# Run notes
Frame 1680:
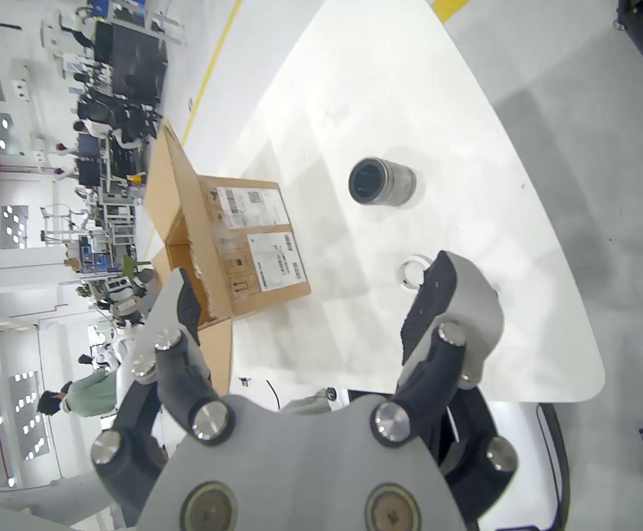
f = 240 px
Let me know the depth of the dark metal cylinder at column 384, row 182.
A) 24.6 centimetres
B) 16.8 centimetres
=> A) 24.6 centimetres
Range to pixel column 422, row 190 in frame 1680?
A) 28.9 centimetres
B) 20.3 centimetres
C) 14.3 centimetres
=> A) 28.9 centimetres
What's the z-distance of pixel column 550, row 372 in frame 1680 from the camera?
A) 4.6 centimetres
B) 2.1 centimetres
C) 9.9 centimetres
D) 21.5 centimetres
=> D) 21.5 centimetres
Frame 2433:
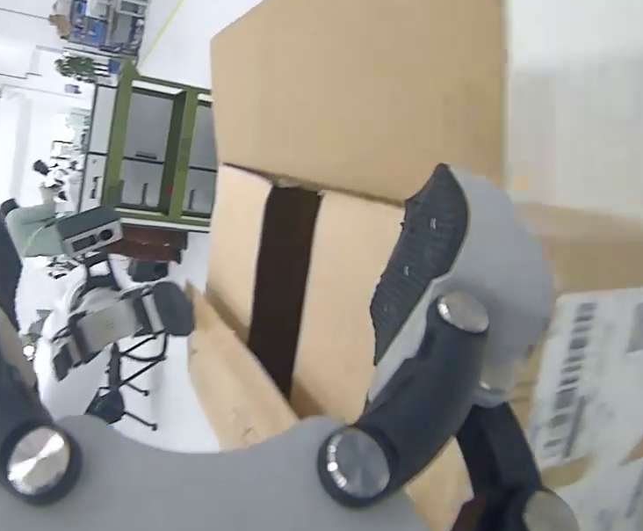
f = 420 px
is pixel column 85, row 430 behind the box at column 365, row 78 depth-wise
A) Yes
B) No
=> B) No
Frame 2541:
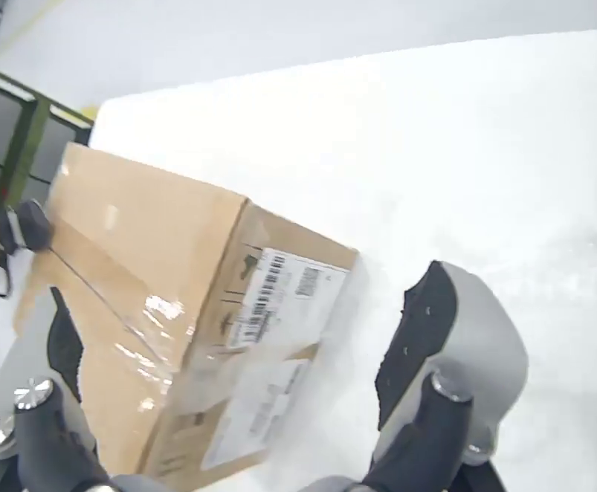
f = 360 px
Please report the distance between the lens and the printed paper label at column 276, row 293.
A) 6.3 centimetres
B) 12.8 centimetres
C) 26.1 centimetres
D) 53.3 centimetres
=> C) 26.1 centimetres
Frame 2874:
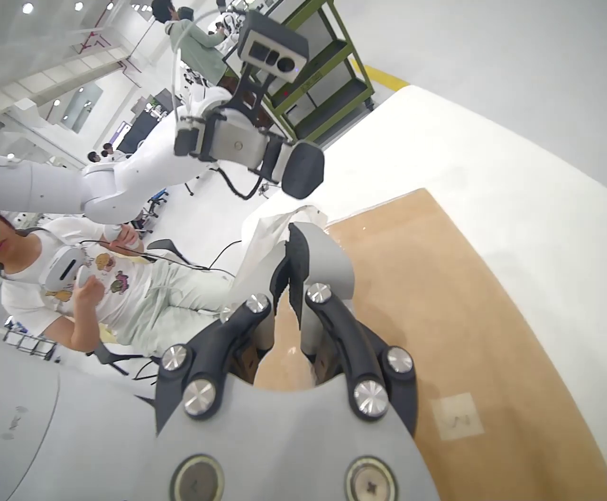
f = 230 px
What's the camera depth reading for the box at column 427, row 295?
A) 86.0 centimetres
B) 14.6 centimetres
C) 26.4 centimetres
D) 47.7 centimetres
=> B) 14.6 centimetres
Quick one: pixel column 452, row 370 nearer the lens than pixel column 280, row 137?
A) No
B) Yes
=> B) Yes
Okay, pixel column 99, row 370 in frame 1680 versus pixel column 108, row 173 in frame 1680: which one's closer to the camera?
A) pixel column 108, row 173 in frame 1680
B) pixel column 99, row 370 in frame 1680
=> B) pixel column 99, row 370 in frame 1680
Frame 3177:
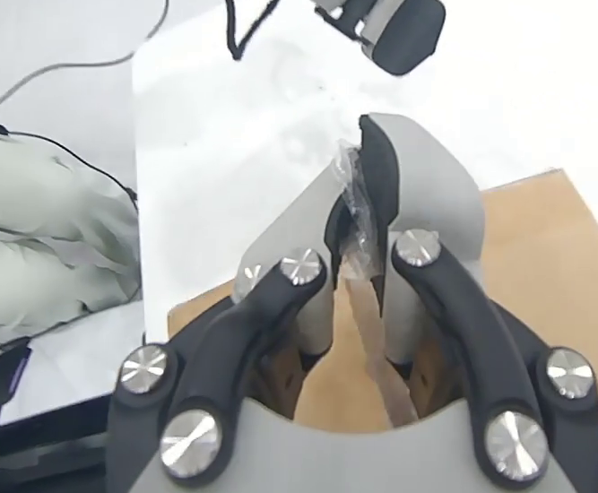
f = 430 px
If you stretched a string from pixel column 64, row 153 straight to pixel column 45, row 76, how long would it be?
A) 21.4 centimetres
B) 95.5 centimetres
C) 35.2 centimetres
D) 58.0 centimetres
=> B) 95.5 centimetres
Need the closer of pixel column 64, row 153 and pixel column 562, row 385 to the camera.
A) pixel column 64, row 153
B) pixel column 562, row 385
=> B) pixel column 562, row 385
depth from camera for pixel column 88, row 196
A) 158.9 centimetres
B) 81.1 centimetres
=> B) 81.1 centimetres
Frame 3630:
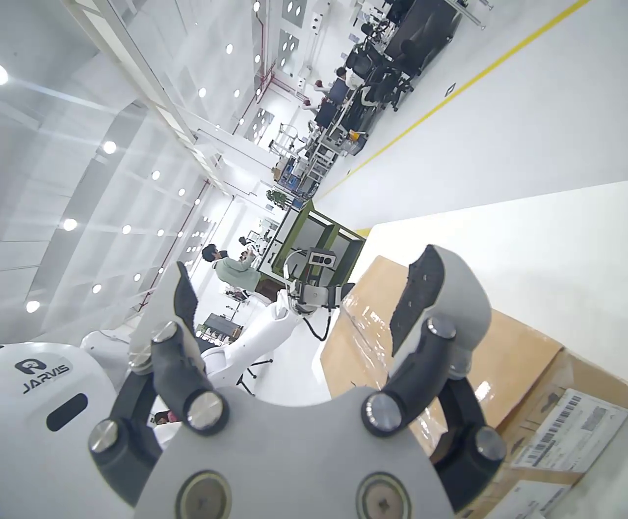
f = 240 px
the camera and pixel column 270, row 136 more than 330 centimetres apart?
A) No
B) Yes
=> B) Yes
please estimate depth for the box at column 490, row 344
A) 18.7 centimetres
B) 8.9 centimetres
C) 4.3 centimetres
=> A) 18.7 centimetres
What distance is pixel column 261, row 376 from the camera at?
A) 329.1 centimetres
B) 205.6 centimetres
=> A) 329.1 centimetres
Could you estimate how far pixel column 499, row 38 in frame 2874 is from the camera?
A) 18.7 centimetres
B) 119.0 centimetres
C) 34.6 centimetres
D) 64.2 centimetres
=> B) 119.0 centimetres
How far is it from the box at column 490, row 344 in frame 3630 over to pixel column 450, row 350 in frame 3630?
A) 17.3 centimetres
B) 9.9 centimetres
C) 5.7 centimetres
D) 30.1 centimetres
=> A) 17.3 centimetres
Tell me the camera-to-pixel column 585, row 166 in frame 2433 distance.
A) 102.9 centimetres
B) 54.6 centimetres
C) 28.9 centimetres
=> C) 28.9 centimetres
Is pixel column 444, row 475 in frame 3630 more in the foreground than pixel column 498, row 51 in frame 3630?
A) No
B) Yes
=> B) Yes
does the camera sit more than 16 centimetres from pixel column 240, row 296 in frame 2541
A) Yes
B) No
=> A) Yes
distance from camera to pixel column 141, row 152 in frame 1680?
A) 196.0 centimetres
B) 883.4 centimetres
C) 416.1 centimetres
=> C) 416.1 centimetres
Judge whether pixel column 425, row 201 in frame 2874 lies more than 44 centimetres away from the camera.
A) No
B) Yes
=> A) No
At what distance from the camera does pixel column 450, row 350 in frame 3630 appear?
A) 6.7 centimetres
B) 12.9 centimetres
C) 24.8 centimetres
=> A) 6.7 centimetres
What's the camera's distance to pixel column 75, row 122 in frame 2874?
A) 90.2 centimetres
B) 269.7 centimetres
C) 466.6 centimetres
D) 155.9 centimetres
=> C) 466.6 centimetres
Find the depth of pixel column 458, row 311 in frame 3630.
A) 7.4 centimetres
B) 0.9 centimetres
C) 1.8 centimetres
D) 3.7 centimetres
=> A) 7.4 centimetres
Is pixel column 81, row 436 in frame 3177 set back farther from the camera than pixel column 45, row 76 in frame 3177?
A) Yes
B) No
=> B) No
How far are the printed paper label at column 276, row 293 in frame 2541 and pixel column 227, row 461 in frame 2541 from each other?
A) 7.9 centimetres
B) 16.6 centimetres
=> B) 16.6 centimetres
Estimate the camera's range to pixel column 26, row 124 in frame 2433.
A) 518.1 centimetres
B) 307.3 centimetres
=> A) 518.1 centimetres
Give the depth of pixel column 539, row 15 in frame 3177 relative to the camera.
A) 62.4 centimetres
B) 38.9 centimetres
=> B) 38.9 centimetres
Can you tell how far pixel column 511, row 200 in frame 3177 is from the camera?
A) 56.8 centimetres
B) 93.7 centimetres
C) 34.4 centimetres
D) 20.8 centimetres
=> D) 20.8 centimetres
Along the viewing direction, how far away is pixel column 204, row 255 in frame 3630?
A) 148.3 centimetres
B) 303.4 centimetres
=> B) 303.4 centimetres
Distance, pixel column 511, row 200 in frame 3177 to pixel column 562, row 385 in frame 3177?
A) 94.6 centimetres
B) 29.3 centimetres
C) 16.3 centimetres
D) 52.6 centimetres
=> C) 16.3 centimetres
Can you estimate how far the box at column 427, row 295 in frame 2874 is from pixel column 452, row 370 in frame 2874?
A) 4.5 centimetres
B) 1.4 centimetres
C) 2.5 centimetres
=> A) 4.5 centimetres
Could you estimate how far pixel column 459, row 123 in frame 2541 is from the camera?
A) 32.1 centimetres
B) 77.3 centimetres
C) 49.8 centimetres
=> A) 32.1 centimetres
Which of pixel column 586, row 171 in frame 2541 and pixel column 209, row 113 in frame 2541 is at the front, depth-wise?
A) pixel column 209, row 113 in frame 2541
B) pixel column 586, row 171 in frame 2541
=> B) pixel column 586, row 171 in frame 2541
